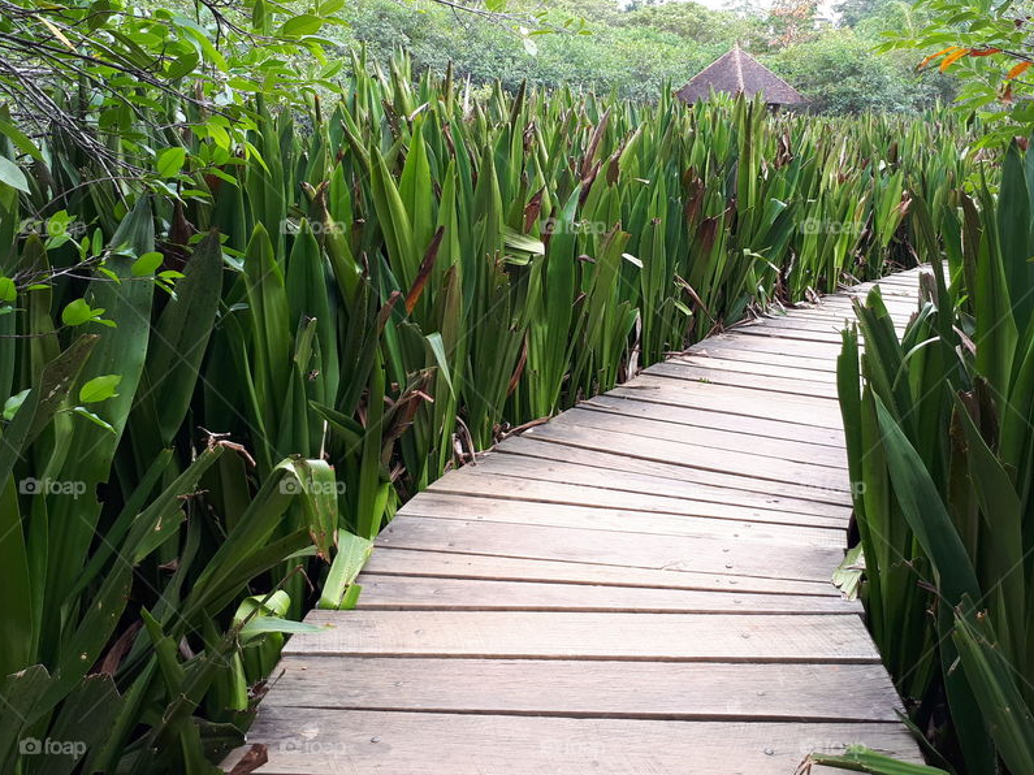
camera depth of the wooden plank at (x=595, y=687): 8.7 ft
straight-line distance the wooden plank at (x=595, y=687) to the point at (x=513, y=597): 0.8 ft
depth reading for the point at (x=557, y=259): 9.7 ft
